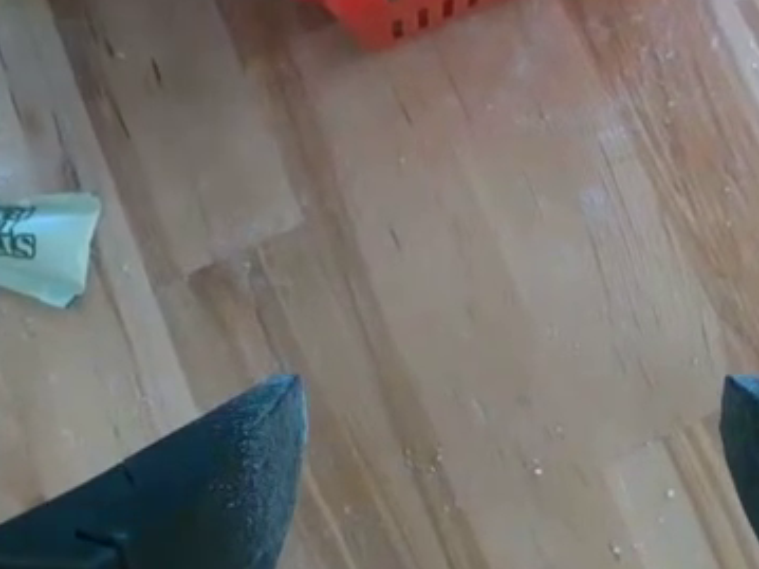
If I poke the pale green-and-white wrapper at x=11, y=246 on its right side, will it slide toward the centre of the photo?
No.
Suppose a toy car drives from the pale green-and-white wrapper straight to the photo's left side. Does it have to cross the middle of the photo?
No.
